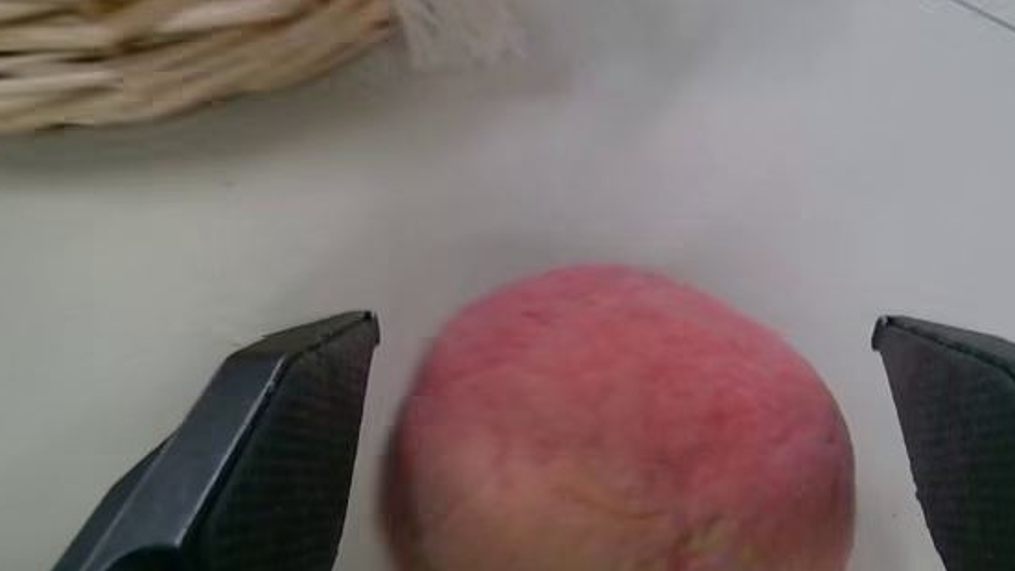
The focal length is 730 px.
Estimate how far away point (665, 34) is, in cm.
19.0
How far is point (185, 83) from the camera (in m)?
0.14
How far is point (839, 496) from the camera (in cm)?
8.5
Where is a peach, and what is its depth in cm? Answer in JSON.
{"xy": [616, 483], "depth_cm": 7.5}
